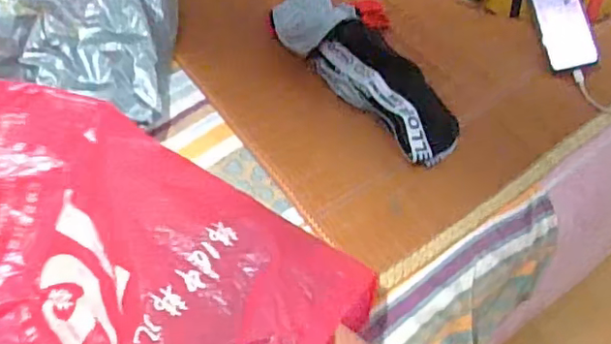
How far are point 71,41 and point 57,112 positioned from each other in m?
0.27

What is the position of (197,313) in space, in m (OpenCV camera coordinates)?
(-0.089, 0.115, 0.482)

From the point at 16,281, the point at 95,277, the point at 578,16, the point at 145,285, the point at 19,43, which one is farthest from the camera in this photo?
the point at 578,16

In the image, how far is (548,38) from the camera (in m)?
0.97

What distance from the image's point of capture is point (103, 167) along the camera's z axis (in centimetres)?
59.2

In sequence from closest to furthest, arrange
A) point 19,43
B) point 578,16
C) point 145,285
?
point 145,285 < point 19,43 < point 578,16

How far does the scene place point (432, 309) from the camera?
0.75 m

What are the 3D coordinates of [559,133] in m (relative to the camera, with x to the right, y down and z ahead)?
(0.391, -0.061, 0.892)

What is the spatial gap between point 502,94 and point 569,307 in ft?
4.28

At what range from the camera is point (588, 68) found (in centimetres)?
94.9

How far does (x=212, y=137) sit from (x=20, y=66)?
29.9 centimetres

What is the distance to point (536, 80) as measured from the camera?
0.93 m

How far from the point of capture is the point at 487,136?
86.5 centimetres

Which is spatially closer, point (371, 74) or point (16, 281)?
point (16, 281)

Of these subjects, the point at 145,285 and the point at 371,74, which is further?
the point at 371,74

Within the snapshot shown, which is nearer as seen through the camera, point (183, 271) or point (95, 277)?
point (183, 271)

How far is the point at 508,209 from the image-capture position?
813 millimetres

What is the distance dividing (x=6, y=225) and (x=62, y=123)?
126mm

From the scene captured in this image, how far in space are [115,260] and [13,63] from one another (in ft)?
1.54

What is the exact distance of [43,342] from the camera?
601mm

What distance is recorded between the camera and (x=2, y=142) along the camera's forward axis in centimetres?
63.9

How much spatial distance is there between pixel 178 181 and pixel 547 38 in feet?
2.32

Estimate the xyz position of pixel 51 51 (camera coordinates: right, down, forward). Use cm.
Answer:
(-38.2, -18.1, 85.0)
